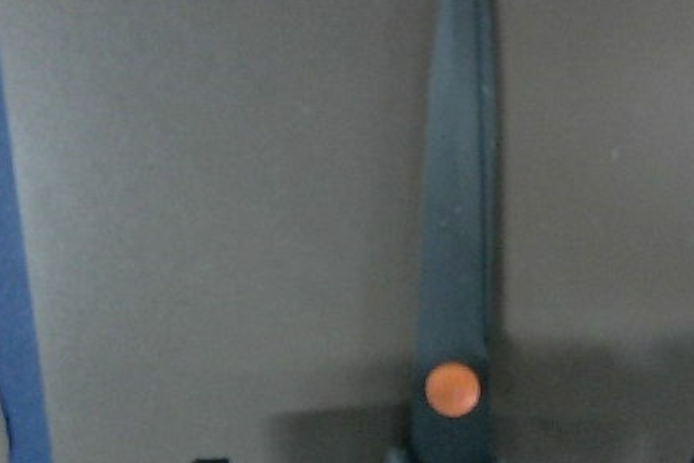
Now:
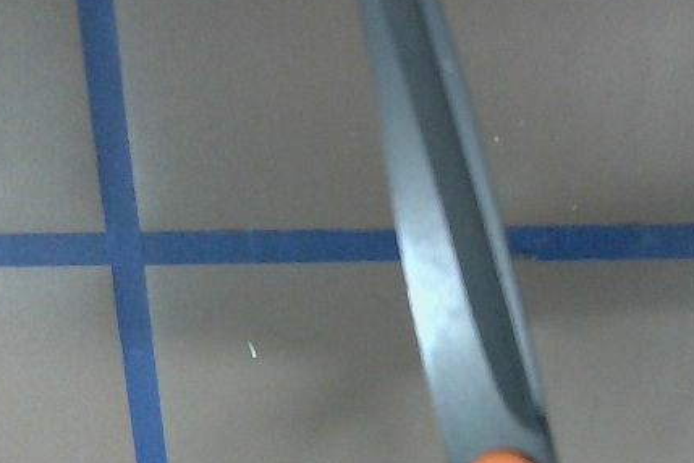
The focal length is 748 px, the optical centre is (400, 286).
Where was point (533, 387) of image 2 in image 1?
moved
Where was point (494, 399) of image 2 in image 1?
moved
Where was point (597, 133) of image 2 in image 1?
out of view
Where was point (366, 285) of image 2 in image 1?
out of view
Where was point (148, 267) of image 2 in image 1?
out of view
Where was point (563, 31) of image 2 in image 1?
out of view
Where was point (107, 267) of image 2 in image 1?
out of view
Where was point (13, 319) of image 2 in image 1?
out of view
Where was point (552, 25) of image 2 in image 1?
out of view
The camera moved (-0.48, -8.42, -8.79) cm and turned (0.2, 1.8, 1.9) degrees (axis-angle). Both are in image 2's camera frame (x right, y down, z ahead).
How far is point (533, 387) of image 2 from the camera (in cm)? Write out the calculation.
In image 1: it moved, so can't triangulate
Estimated depth ≈ 11.6 cm
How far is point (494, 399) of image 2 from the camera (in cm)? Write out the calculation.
In image 1: it moved, so can't triangulate
Estimated depth ≈ 11.7 cm
